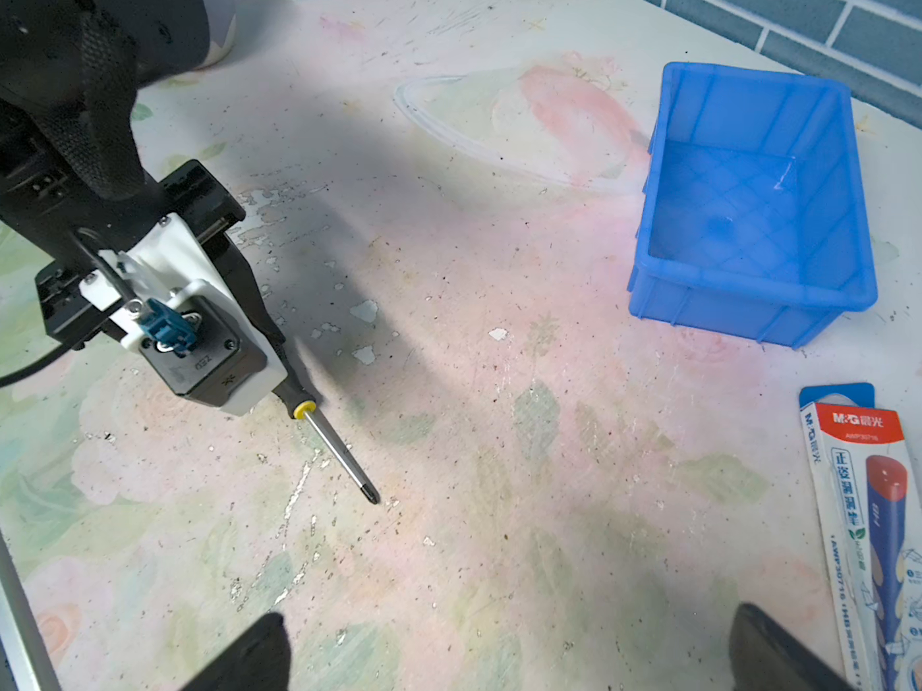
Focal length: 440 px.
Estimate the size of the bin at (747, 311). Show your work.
Real size ~ 20.2 cm
Edges: (745, 338), (786, 73)
Apparent size = sqrt((786 - 745)**2 + (338 - 73)**2) = 268 px
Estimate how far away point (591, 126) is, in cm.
41.4
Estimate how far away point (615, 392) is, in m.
0.298
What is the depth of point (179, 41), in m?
0.156
